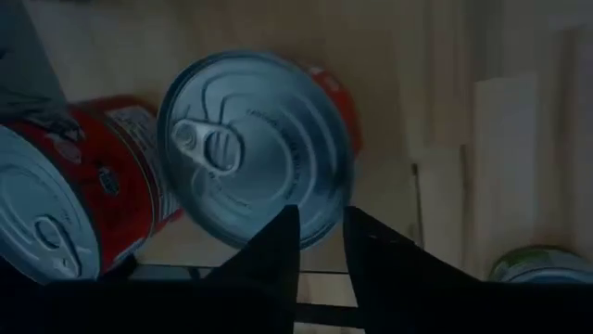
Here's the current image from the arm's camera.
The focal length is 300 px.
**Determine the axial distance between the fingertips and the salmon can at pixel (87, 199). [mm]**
Approximately 6 millimetres

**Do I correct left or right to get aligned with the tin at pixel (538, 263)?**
Right

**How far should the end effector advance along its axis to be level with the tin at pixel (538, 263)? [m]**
Approximately 0.111 metres

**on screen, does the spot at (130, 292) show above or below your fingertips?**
Below

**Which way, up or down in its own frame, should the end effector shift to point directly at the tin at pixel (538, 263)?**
Down

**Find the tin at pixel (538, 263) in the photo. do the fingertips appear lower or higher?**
Higher

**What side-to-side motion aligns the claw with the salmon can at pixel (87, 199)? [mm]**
Left 90 millimetres

